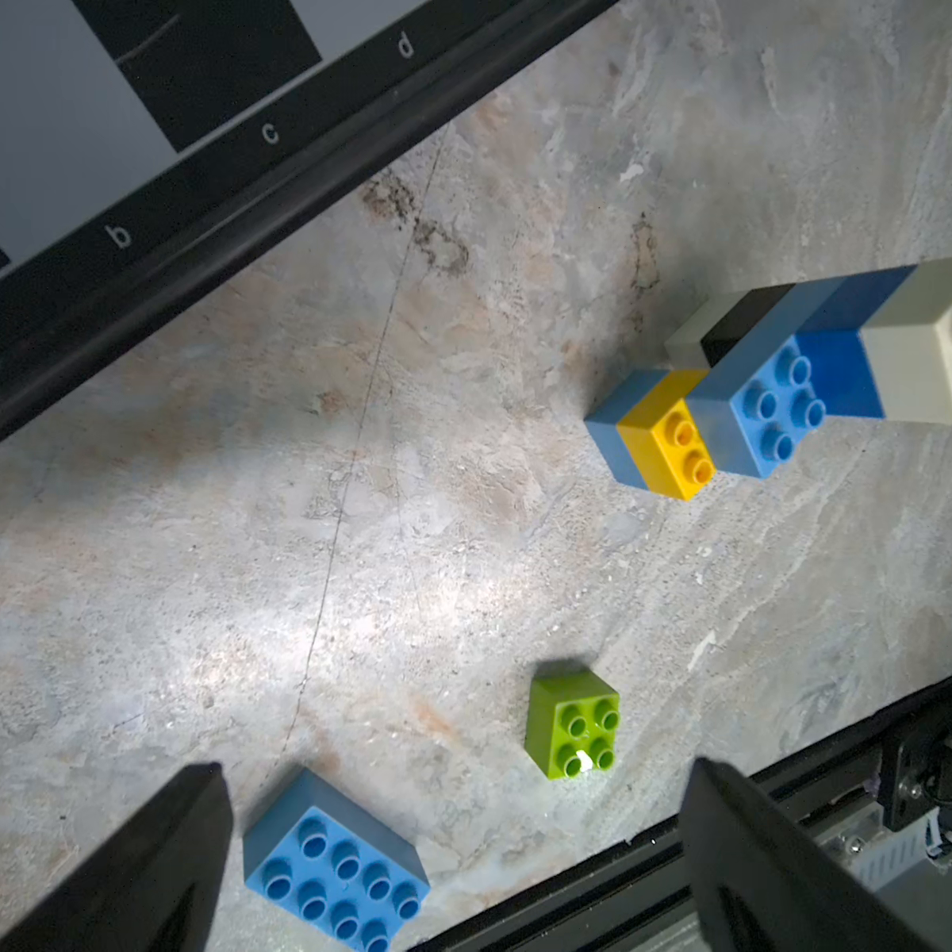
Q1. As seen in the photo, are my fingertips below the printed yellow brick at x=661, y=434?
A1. Yes.

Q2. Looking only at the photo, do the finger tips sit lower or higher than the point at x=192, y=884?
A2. In the photo, the finger tips appear higher than the point at x=192, y=884.

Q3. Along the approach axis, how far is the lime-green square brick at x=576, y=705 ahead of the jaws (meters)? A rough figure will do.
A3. Close to 0.09 m.

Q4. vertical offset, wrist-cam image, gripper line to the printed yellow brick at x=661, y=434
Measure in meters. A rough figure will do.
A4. I'd say 0.02 m up.

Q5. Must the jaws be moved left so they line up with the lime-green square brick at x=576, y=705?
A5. no

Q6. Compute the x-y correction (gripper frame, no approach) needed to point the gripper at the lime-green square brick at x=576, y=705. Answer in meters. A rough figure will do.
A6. Shift 0.05 m right and 0.08 m down.

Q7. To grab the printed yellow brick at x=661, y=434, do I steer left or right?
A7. Right.

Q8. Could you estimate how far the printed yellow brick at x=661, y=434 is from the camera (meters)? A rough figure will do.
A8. I'd estimate 0.18 m.

